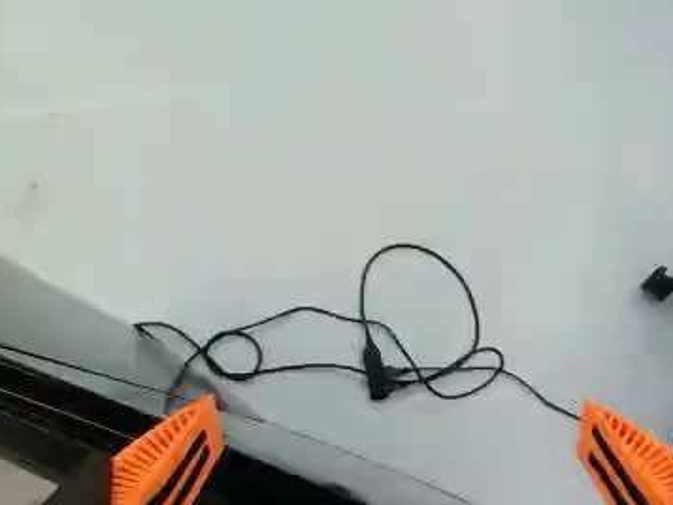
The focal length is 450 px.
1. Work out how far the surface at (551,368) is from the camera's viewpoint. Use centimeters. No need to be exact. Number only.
95
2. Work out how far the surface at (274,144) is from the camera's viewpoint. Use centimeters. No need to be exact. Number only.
132
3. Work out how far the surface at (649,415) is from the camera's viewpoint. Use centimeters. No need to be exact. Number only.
88
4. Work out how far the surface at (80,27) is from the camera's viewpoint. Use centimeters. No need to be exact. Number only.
161
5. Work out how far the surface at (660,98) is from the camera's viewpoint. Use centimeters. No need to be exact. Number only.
124
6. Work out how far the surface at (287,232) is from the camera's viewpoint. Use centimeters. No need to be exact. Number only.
120
